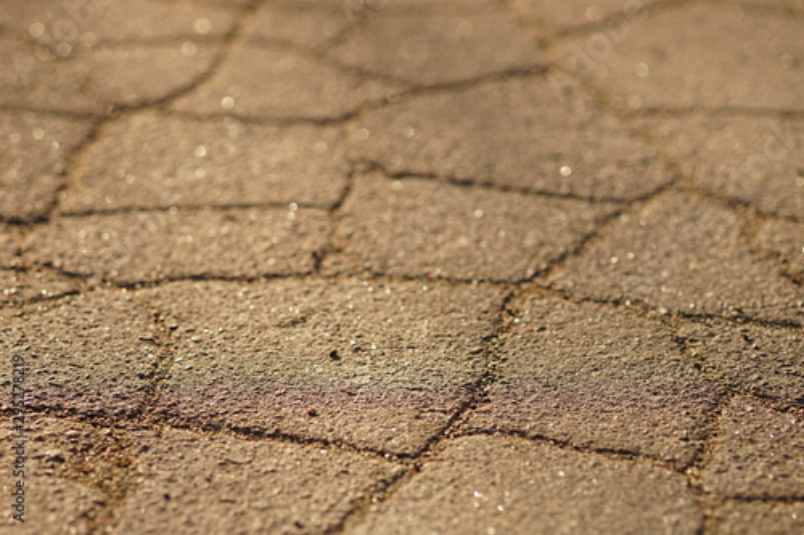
**Question:** How far away from the viewer does the paving stone @ (325, 357) sit (millimeters)? Number only.
**Answer:** 991

**Question:** Which would the camera see as farther away: point (624, 150) or point (600, 420)?
**Answer:** point (624, 150)

**Question:** what is distance of point (211, 423) to the camera
Measure in millimeters. Number only.
**Answer:** 937

**Question:** Point (446, 317) is how far from the camera (millimeters)? Number only.
**Answer:** 1025

**Question:** What distance is there between the paving stone @ (325, 357) and point (600, 420) (millimeters)? Number only.
**Answer:** 186

